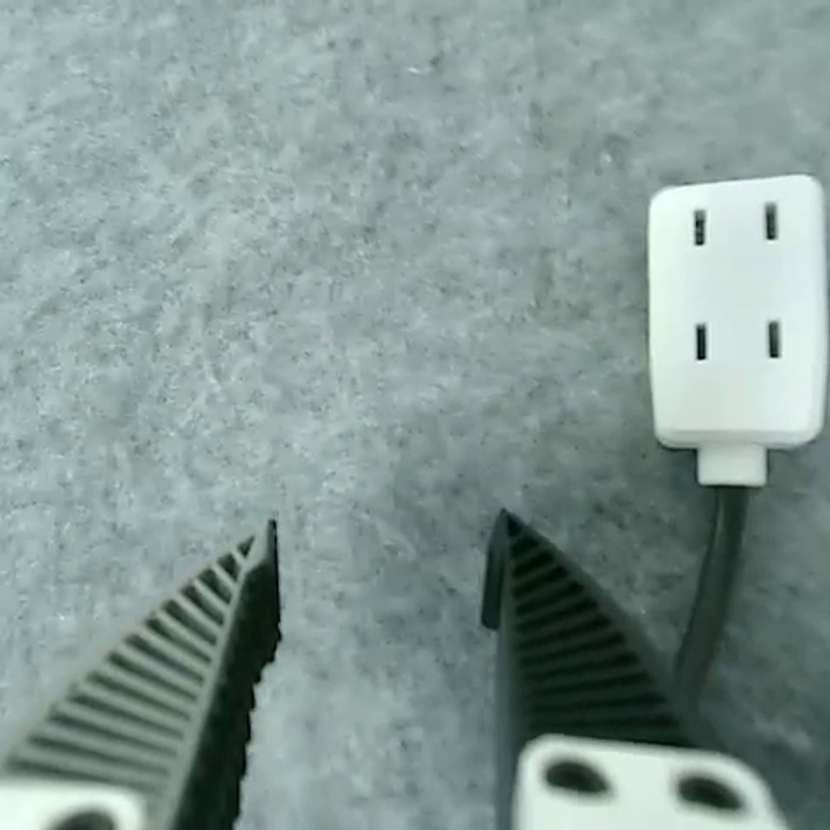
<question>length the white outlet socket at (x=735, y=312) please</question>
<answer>About 5.6 centimeters.</answer>
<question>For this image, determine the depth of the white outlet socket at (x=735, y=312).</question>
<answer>About 14.3 centimeters.</answer>
